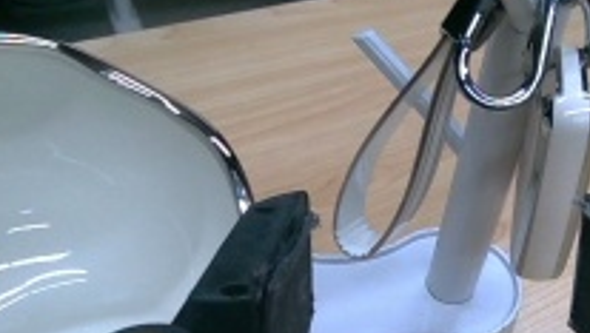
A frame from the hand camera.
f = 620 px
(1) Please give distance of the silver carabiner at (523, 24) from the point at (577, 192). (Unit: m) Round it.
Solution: Approximately 0.04 meters.
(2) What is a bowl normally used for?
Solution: A bowl is normally used for holding food or other items.
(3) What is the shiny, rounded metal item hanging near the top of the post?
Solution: It looks like a silver carabiner or clip.
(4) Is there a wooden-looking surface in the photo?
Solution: Yes, the surface has a light wood grain.
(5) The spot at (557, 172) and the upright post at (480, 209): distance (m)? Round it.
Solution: Approximately 0.06 meters.
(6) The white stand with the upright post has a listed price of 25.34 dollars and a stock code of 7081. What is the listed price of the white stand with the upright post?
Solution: The listed price of the stand is 25.34 dollars.
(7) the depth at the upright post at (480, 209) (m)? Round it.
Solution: Approximately 0.20 meters.
